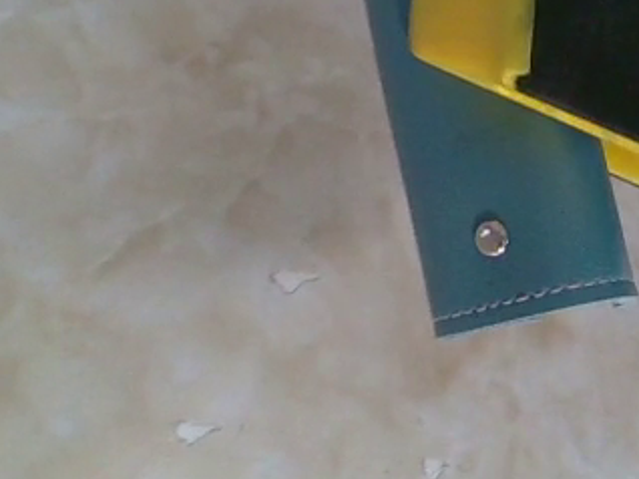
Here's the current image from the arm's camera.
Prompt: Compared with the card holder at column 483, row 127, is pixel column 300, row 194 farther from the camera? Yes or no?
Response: Yes.

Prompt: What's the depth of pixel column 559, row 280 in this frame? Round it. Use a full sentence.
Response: Along the camera's viewing axis, pixel column 559, row 280 is 0.14 meters out.

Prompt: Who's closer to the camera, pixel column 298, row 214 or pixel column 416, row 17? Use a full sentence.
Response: Between pixel column 298, row 214 and pixel column 416, row 17, the one closer to the camera is pixel column 416, row 17.

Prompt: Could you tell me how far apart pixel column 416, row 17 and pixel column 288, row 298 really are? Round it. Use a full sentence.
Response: A straight line from pixel column 416, row 17 to pixel column 288, row 298 would be 0.10 meters long.

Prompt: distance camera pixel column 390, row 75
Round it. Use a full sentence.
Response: The distance from the camera to pixel column 390, row 75 is 0.15 meters.

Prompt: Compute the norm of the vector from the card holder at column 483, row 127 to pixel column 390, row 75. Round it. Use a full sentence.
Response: The distance from the card holder at column 483, row 127 to pixel column 390, row 75 is 0.02 meters.

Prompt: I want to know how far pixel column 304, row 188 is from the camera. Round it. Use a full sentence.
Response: The camera's distance to pixel column 304, row 188 comes out to 0.24 meters.

